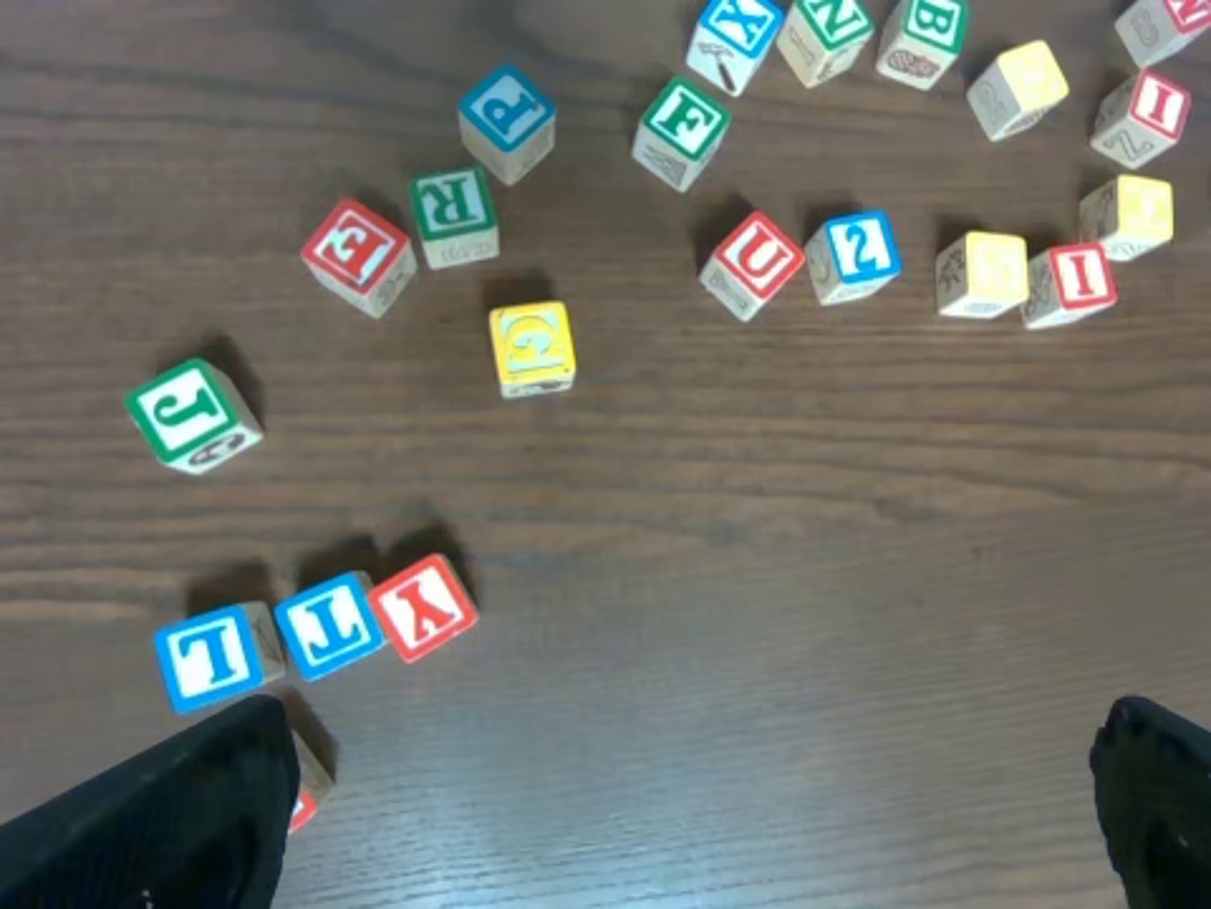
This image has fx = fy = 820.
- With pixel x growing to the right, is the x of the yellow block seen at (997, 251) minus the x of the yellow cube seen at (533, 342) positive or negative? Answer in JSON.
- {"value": "positive"}
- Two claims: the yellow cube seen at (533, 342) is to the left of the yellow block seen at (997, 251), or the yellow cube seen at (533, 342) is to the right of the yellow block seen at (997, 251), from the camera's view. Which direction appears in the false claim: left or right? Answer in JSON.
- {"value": "right"}
